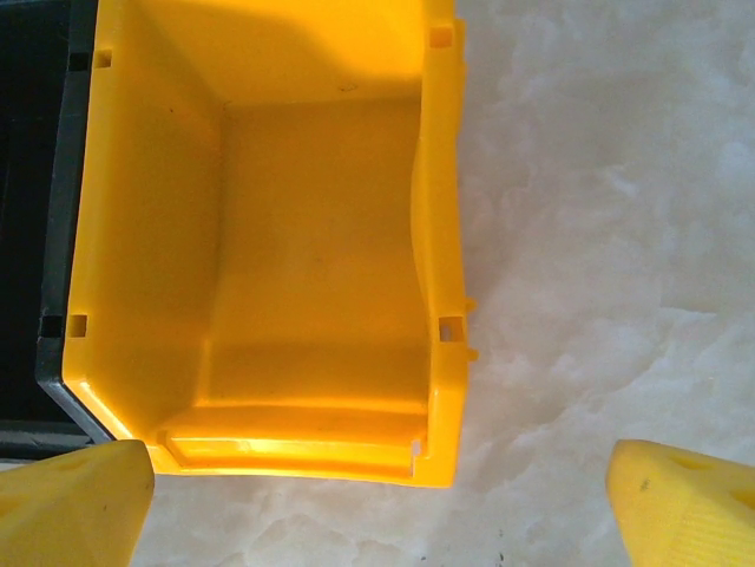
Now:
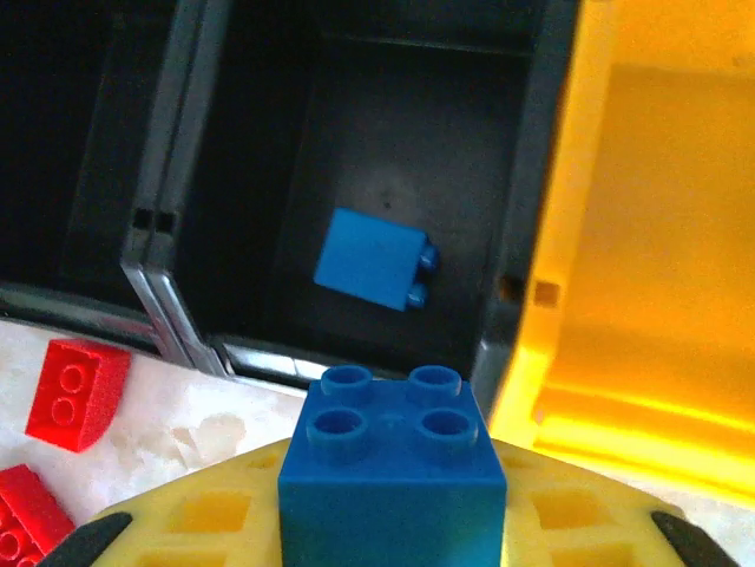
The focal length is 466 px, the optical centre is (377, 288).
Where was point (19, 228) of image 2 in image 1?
out of view
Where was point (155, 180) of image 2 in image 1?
out of view
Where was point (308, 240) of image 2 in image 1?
[15, 305]
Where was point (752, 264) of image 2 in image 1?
[387, 260]
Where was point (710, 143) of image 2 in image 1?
[340, 160]
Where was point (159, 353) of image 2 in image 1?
out of view
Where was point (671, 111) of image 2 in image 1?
[305, 138]
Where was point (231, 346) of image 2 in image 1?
out of view
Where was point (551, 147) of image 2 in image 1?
[78, 196]
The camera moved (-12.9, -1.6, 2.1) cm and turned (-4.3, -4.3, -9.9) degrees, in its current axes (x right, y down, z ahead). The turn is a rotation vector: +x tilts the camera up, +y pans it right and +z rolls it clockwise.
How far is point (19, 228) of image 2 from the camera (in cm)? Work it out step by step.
Same point in image 1: out of view, so can't triangulate
Depth by eye: about 22.2 cm
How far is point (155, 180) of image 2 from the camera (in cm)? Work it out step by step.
Same point in image 1: out of view, so can't triangulate
Depth by eye: about 15.5 cm
